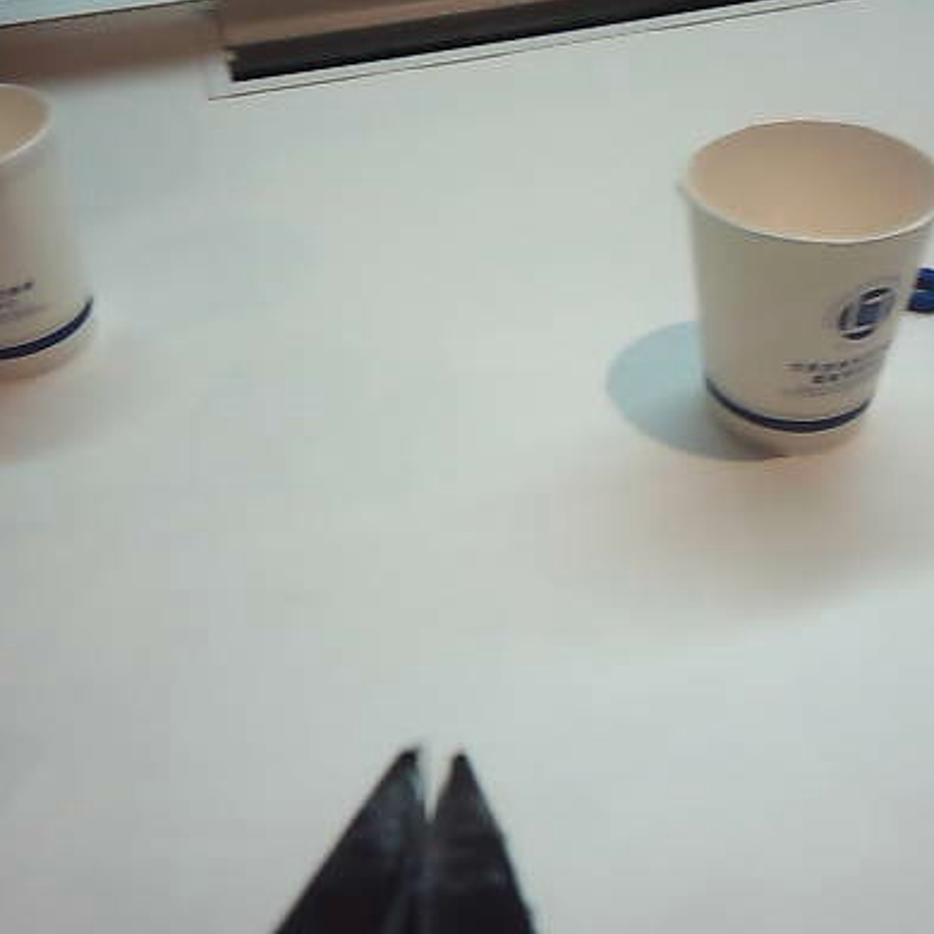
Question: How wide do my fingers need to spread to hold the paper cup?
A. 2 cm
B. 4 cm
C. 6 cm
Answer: C. 6 cm

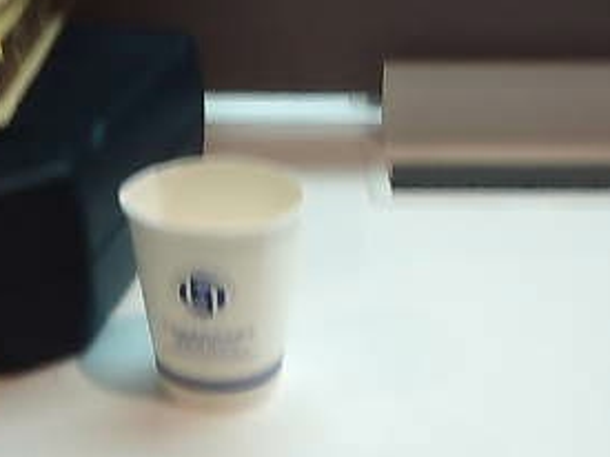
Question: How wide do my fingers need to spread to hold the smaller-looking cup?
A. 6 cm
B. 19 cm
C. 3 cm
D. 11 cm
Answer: A. 6 cm

